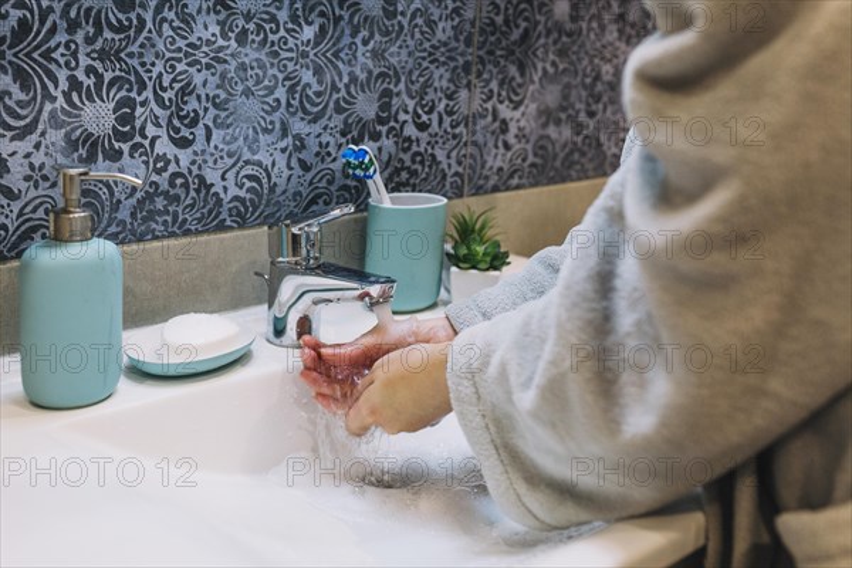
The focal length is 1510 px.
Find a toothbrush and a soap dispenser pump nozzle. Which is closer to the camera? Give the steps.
Toothbrush: pixel (365, 171), depth ~ 136.9 cm
Soap dispenser pump nozzle: pixel (71, 209), depth ~ 114.4 cm
Compare the depths: 114.4 < 136.9
Closer: soap dispenser pump nozzle
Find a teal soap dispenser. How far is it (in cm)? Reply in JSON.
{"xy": [71, 307], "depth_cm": 113.5}
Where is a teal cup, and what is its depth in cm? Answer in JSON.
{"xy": [408, 246], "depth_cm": 140.7}
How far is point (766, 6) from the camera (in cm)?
90.2
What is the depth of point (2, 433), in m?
1.128
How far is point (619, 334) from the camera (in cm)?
95.4
